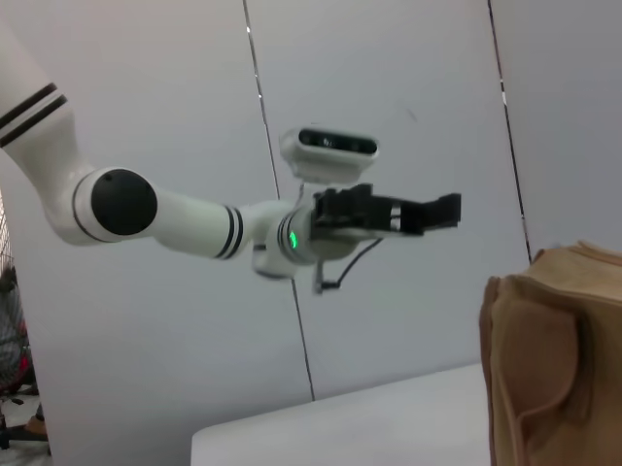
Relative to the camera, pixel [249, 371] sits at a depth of 905 mm.
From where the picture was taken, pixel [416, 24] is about 957 mm away.
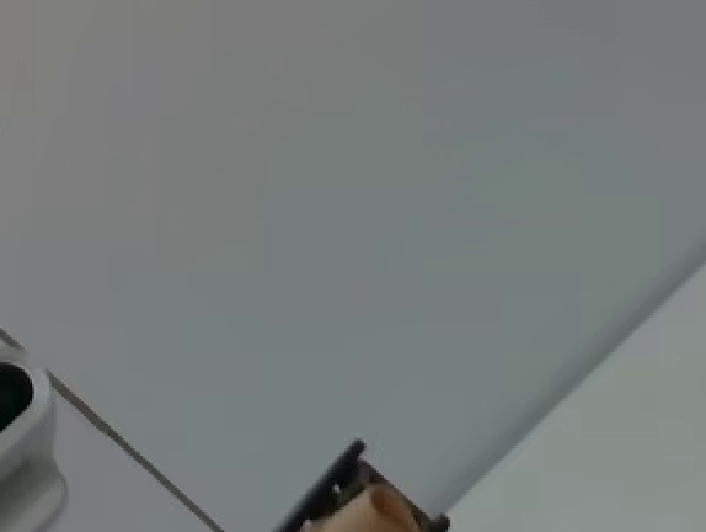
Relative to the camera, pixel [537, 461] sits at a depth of 765 mm.
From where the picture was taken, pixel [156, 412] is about 776 mm away.
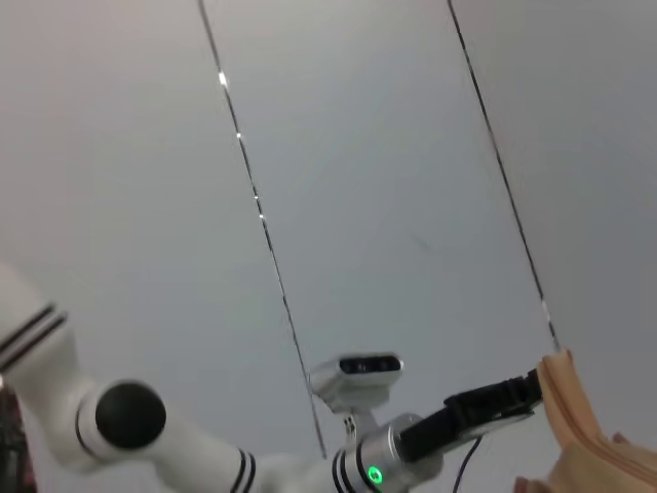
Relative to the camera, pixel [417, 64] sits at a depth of 1029 mm.
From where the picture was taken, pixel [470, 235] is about 993 mm away.
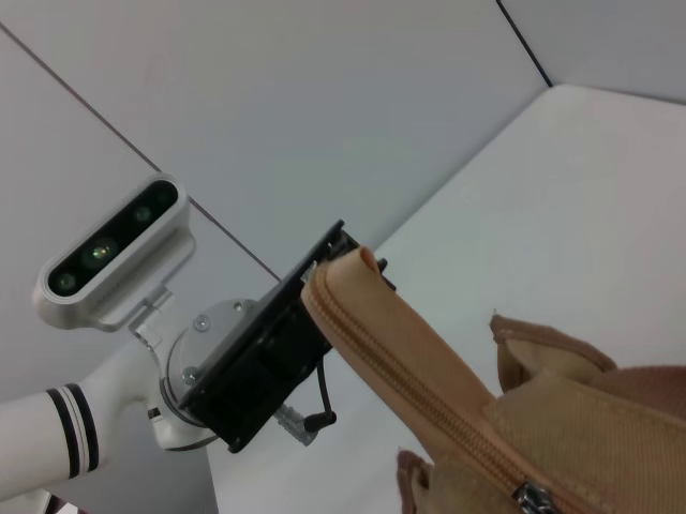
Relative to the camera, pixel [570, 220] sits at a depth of 574 mm.
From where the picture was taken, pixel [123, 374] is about 398 mm away.
